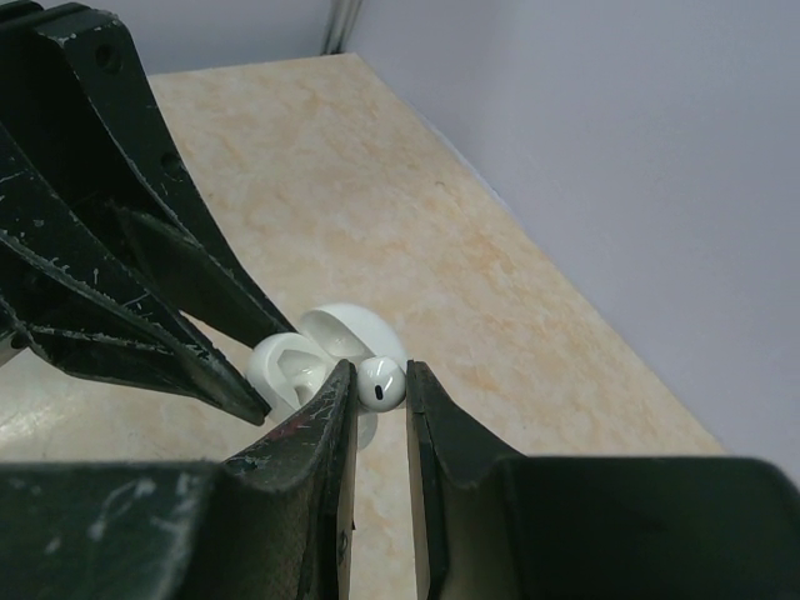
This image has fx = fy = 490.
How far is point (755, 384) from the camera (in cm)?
59.2
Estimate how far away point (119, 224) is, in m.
0.171
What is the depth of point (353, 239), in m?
0.605
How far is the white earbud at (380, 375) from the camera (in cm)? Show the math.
Actual size ≈ 1.5 cm
Endpoints: (379, 356), (383, 411)
Size in the image = sqrt((383 - 379)^2 + (411 - 356)^2) = 55 px
Depth = focal length * actual size / size in the image = 490 * 1.5 / 55 = 13.4 cm
